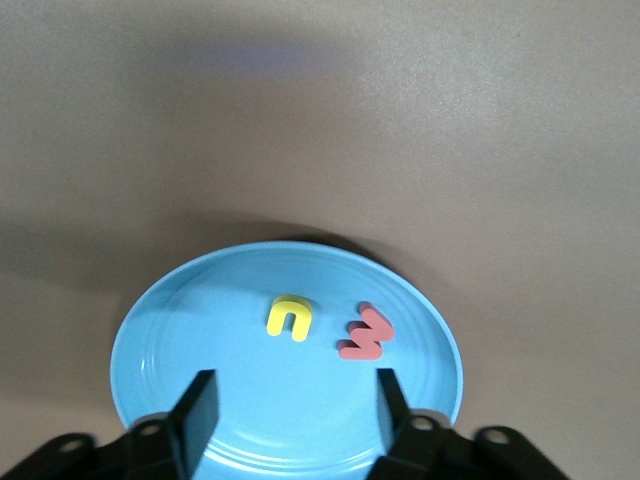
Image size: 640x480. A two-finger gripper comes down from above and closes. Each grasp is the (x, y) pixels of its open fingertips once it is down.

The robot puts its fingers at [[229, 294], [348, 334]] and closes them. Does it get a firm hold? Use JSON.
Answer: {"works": false, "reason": "blocked"}

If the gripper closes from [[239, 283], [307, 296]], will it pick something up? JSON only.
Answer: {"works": false, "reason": "slips"}

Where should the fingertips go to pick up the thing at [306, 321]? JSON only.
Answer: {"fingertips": [[251, 304], [328, 324]]}

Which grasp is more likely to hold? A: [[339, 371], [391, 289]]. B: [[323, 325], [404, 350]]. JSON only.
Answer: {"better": "B", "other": "blocked"}

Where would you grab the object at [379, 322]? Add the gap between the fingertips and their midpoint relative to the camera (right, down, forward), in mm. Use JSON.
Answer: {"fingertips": [[331, 319], [402, 347]], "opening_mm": 46, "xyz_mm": [26, 53, 223]}

